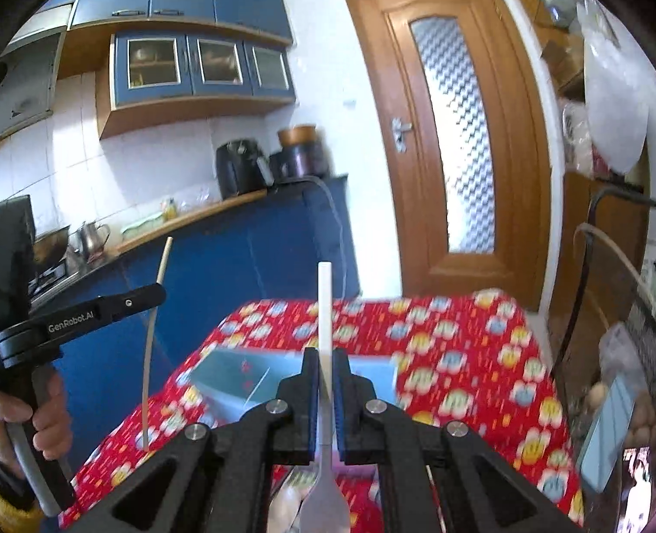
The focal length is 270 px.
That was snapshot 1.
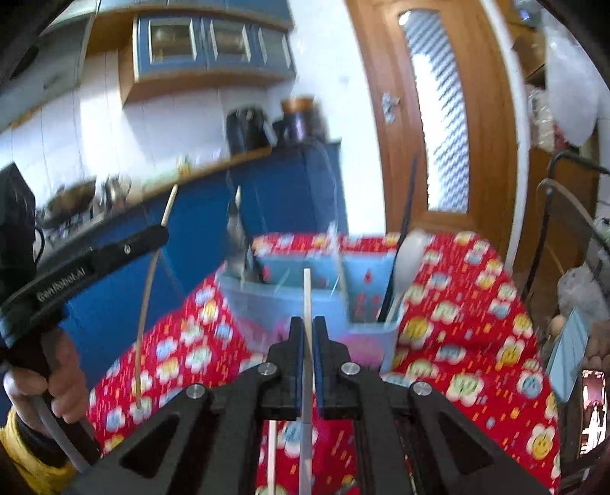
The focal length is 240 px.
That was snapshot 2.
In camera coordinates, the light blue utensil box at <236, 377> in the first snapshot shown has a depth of 26.8 cm.
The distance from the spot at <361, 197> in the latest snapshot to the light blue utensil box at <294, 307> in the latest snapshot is 146.7 cm.
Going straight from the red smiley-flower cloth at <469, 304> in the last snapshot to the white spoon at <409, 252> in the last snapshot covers 17.2 cm.
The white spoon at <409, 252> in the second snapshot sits 18.5 cm from the camera.
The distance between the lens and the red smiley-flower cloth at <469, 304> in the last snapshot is 26.4 cm.
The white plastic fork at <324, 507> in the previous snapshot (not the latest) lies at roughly 8.4 cm from the camera.
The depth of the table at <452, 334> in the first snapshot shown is 35.8 cm.
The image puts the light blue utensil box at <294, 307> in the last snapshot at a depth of 20.4 cm.
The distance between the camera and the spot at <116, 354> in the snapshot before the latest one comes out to 54.7 cm.
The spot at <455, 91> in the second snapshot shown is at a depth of 79.9 cm.
